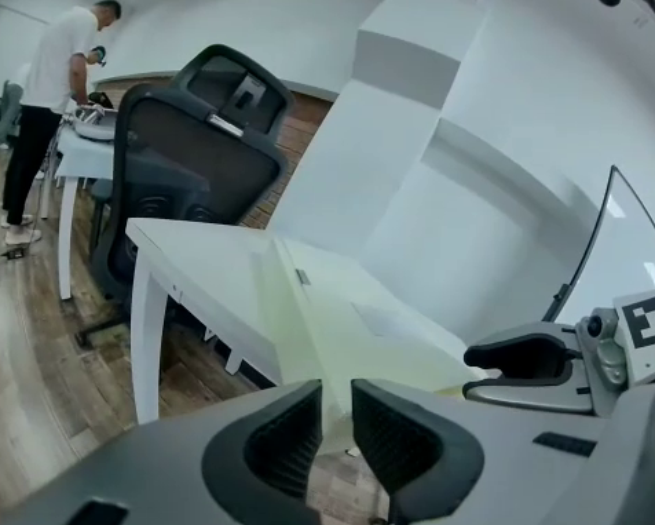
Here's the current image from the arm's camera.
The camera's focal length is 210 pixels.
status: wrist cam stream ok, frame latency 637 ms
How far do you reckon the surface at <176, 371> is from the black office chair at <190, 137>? 93.5 cm
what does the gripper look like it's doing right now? handling a thin, flexible sheet-like item
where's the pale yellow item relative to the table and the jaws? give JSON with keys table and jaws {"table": "over the tabletop", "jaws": "next to the tips"}
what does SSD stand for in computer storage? solid-state drive
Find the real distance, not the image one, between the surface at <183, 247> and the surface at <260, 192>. 48.0 cm
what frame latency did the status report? The reported frame latency is 637 ms.
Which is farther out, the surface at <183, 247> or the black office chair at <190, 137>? the black office chair at <190, 137>
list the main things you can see table, office chairs, person, pale yellow sheet, gripper jaws, second gripper-like device, wood-look floor
